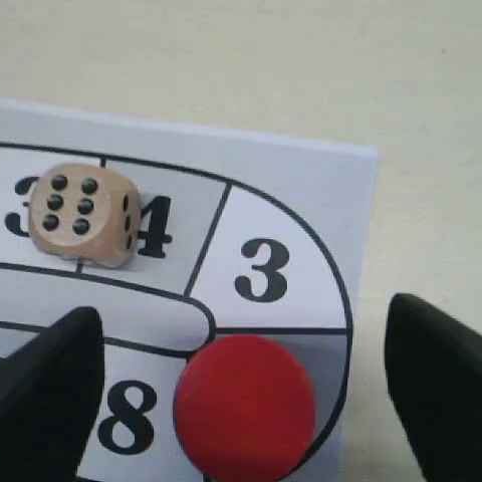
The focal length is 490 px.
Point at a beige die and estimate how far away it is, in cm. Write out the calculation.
Position in the image: (85, 206)
Edges: (30, 200), (139, 224)
Size in pixels = sqrt((139 - 30)**2 + (224 - 200)**2) = 112 px
Actual size ~ 3.7 cm
Depth = focal length * actual size / size in pixels = 490 * 3.7 / 112 = 16.2 cm
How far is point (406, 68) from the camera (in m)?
0.190
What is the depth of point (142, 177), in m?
0.189
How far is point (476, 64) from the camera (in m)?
0.188
